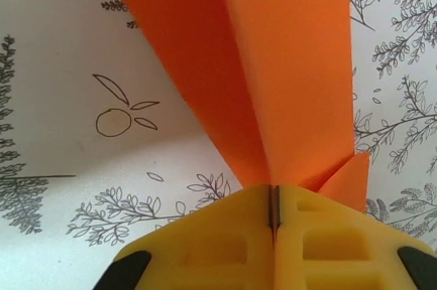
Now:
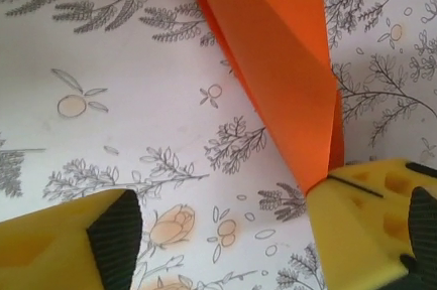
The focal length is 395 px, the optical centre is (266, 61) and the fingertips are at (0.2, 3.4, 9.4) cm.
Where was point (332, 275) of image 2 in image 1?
out of view
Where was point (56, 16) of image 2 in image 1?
[106, 4]
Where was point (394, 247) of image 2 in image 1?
out of view
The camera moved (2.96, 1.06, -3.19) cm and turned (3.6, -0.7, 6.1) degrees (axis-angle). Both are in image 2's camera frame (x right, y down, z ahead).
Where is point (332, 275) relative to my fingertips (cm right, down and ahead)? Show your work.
In image 1: out of view, so can't triangulate
Depth by eye ≈ 13.4 cm
Right of the camera ≈ 2.3 cm
Down from the camera ≈ 7.4 cm
Offset = (right, down, depth) − fingertips = (2.3, 7.4, 13.4) − (0.2, 3.4, 9.4) = (2.1, 4.0, 4.0) cm
Between the fingers? no
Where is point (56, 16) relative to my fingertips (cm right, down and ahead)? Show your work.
In image 1: (106, 4)
Lens distortion: small
Corrected for the turn = (106, 4) rotated by (-3.6, 0.7, -6.1) degrees = (109, 46)
Disparity in x = 109 − 56 = 53 px
Pixels from centre = 109 − 266 = -157 px
Depth = (focal length × move right − pixels from centre × move ahead) / disparity = (395 × 2.96 − (-157) × (-3.19)) / 53 = (1169.2 − 500.83) / 53 = 668.37 / 53 = 12.6 cm
Right of the camera = (x − centre x) × depth / focal length = (56 − 266) × 12.6 / 395 = -6.7 cm
Down from the camera = (y − centre y) × depth / focal length = (16 − 61) × 12.6 / 395 = -1.4 cm
Offset = (right, down, depth) − fingertips = (-6.7, -1.4, 12.6) − (0.2, 3.4, 9.4) = (-6.9, -4.8, 3.2) cm
Between the fingers? no
